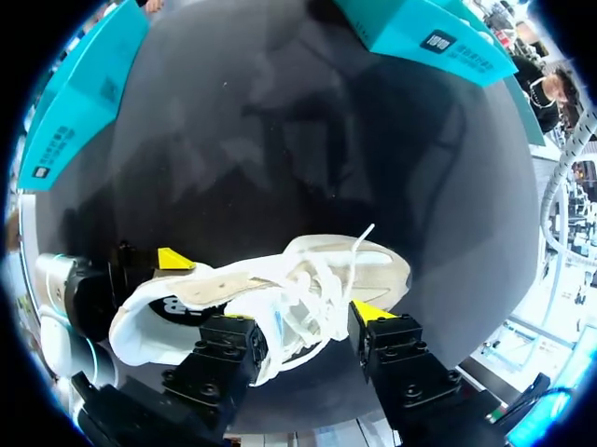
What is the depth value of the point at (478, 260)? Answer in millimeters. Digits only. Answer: 255
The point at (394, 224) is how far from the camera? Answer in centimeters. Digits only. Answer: 22.2
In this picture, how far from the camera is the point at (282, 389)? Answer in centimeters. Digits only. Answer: 21.8
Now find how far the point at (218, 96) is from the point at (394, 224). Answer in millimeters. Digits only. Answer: 268
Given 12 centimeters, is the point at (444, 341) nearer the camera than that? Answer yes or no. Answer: no
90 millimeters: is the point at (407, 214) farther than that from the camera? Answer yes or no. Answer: yes
